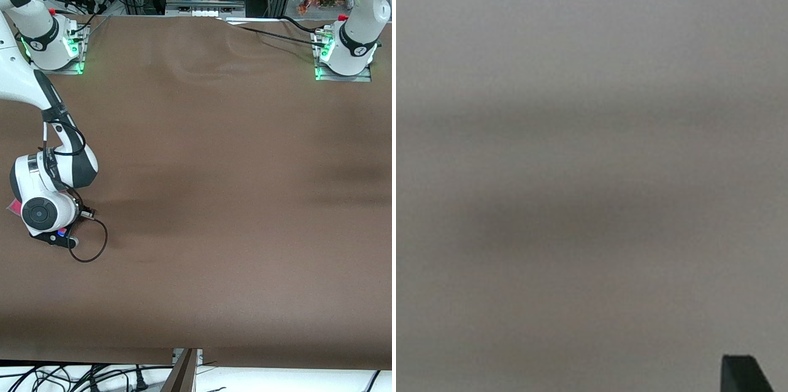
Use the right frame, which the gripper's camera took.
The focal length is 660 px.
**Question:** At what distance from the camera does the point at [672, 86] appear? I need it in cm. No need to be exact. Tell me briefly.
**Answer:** The camera sees the point at [672, 86] at a depth of 52 cm.

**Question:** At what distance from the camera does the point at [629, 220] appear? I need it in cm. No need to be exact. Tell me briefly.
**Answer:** The camera sees the point at [629, 220] at a depth of 55 cm.

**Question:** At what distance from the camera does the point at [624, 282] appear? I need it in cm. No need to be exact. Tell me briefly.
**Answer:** The camera sees the point at [624, 282] at a depth of 57 cm.

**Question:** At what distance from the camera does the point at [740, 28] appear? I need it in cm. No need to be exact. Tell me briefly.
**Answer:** The camera sees the point at [740, 28] at a depth of 50 cm.

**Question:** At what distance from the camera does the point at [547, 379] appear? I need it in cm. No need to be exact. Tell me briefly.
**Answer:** The camera sees the point at [547, 379] at a depth of 60 cm.

